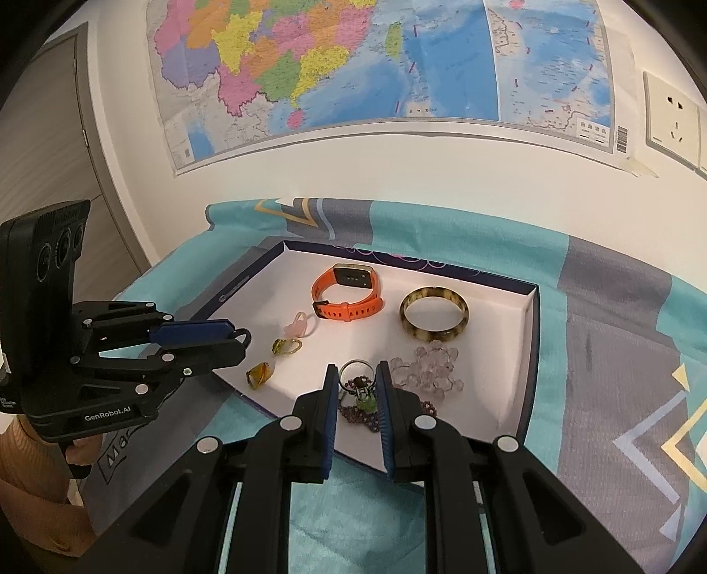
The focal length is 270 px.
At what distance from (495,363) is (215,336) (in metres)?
0.206

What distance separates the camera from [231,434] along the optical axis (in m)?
0.177

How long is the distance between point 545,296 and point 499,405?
0.425 feet

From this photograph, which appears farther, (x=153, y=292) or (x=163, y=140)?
(x=163, y=140)

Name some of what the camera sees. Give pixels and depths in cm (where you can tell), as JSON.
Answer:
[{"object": "purple bracelet", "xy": [353, 410]}, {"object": "silver ring", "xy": [356, 370]}, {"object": "black ring", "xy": [247, 337]}, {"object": "white tray", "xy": [528, 335], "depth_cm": 18.8}]

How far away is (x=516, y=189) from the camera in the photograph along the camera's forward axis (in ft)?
0.795

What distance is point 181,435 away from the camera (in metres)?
0.177

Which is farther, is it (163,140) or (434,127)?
(163,140)

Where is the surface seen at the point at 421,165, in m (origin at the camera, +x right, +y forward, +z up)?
(0.079, 0.288, 0.168)

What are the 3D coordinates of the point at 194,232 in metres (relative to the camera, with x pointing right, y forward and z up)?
(-0.503, 0.718, 0.229)

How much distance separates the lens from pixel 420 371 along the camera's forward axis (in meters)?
0.186

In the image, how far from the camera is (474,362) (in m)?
0.191

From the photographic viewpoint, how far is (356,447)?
16.0 cm

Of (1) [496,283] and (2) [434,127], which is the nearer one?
(1) [496,283]

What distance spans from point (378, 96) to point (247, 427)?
1.198ft

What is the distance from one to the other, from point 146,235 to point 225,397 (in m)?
1.386

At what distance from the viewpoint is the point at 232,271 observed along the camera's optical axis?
1.165ft

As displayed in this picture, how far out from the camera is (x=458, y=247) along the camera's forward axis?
0.306m
